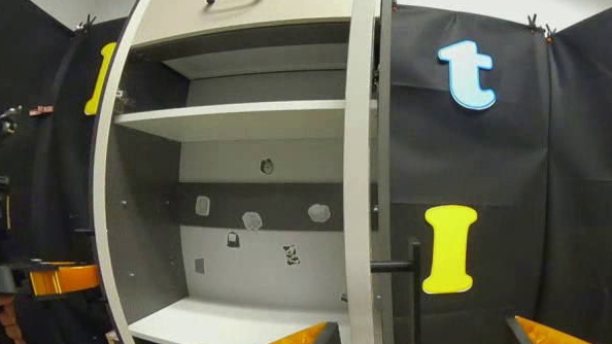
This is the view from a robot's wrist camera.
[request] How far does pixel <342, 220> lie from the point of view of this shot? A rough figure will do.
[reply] ~76 centimeters
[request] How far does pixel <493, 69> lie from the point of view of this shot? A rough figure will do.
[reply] ~95 centimeters
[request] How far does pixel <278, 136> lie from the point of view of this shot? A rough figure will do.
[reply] ~72 centimeters
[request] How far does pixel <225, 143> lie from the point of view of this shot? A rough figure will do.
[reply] ~81 centimeters
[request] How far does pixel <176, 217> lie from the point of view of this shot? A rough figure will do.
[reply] ~80 centimeters
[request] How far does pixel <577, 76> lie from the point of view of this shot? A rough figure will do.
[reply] ~79 centimeters
